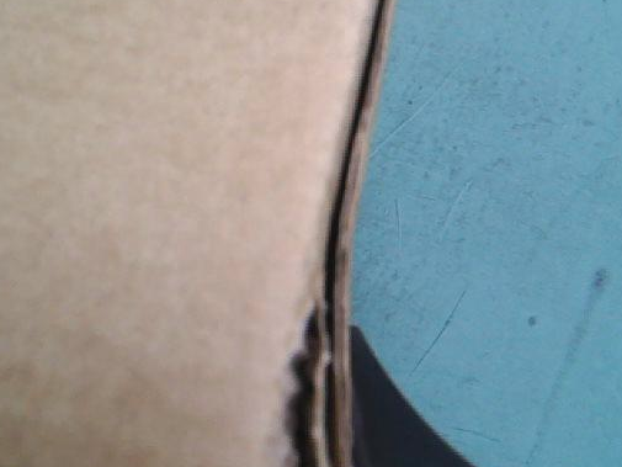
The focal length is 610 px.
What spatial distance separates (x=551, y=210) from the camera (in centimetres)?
28.7

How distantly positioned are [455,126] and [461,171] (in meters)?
0.02

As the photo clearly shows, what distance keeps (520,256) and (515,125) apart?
2.56 inches

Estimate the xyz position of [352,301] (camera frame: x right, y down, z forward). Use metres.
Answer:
(0.019, 0.030, 0.274)

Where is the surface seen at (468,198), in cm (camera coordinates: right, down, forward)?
(7.4, -1.6, 28.6)

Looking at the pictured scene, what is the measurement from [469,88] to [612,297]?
0.385ft

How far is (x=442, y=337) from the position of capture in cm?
27.1

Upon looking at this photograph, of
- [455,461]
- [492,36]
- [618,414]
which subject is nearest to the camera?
[455,461]

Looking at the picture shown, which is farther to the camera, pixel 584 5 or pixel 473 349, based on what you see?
pixel 584 5

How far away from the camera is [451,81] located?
11.78 inches

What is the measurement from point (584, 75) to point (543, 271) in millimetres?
103

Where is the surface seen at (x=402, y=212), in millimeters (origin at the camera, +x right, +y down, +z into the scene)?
(42, -10, 283)

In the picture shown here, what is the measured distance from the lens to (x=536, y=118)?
0.30 m

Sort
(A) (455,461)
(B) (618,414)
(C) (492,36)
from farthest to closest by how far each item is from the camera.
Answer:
(C) (492,36) > (B) (618,414) > (A) (455,461)

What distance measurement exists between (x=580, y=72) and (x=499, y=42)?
42 mm

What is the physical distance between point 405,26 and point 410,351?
0.16 m

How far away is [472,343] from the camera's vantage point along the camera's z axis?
27.1 centimetres

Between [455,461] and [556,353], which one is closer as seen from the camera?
[455,461]

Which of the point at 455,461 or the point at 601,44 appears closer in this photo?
the point at 455,461

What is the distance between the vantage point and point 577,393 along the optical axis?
10.59 inches

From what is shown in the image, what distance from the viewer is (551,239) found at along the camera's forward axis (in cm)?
28.4

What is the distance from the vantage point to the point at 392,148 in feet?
0.95

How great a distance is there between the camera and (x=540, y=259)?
0.28 metres
